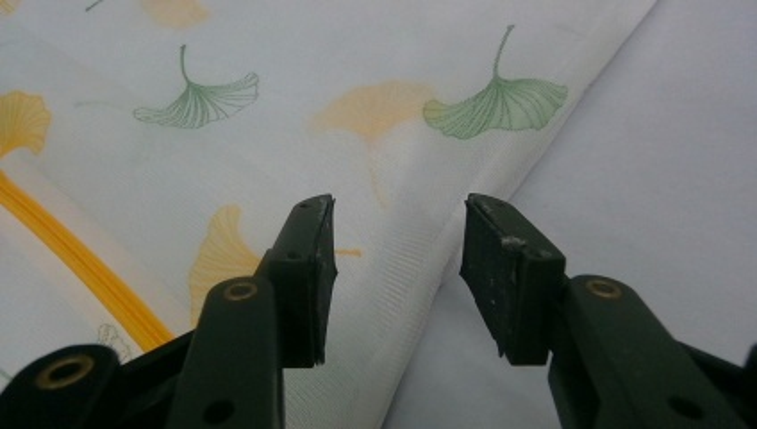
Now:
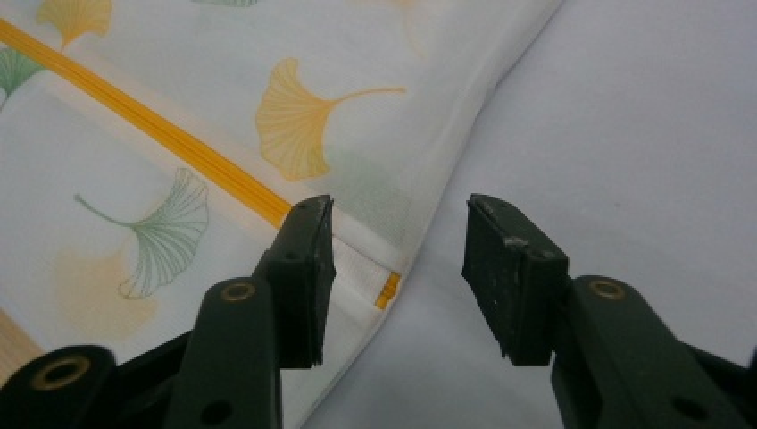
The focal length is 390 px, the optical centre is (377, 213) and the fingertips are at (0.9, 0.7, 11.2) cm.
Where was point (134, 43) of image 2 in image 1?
[70, 166]
